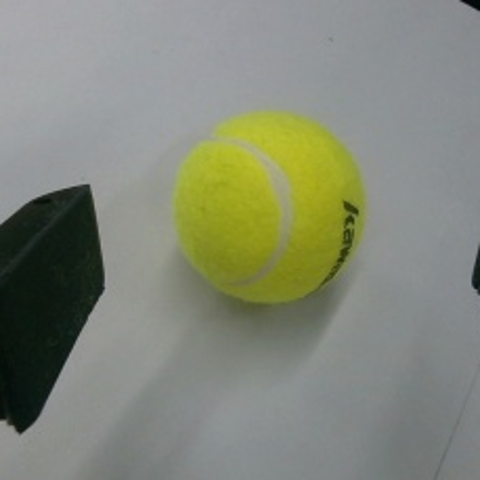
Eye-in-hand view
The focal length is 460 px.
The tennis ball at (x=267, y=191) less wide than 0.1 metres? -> Yes.
